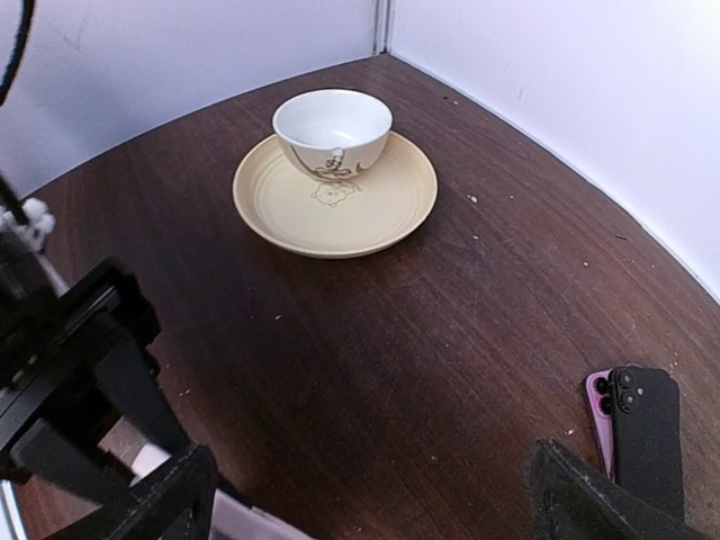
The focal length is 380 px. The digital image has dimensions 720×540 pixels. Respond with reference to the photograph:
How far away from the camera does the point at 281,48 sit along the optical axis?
1.810 feet

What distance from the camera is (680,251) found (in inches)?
15.01

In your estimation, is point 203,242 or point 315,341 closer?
point 315,341

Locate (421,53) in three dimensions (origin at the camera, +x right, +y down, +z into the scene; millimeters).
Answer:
(100, -383, 605)

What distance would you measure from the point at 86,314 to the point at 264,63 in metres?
0.563

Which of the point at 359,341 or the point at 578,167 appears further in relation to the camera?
the point at 578,167

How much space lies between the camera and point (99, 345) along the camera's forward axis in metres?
0.110

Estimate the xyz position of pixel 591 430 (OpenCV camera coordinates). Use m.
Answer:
(0.180, 0.130, 0.249)

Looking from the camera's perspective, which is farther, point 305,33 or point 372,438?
point 305,33

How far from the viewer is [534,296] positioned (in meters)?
0.324

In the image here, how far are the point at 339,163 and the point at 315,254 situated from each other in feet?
0.299

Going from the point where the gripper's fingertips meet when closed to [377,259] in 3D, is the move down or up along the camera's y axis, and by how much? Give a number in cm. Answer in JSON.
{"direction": "up", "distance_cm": 6.2}

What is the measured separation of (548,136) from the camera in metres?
0.488

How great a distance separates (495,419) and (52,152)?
2.021 ft

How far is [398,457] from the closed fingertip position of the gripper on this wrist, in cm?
16.7

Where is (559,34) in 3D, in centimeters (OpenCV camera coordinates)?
(25.4, -30.5, 39.0)

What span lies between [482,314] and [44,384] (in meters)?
0.301

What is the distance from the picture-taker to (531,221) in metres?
0.381

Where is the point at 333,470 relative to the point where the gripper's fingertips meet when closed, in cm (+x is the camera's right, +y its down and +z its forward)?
(-2.3, 8.2, 14.0)

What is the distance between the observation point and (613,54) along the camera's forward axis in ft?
1.135

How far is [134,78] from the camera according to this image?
423mm

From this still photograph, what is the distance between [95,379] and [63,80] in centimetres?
48.4

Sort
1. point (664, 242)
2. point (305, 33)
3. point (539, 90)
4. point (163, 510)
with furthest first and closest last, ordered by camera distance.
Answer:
1. point (305, 33)
2. point (539, 90)
3. point (664, 242)
4. point (163, 510)

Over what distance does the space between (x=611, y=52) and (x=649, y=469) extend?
0.448 meters

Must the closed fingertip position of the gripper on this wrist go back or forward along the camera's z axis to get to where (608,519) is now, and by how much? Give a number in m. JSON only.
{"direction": "back", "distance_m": 0.037}

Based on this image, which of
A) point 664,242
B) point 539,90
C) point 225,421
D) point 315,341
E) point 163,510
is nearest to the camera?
point 163,510

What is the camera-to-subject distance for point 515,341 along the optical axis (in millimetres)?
296
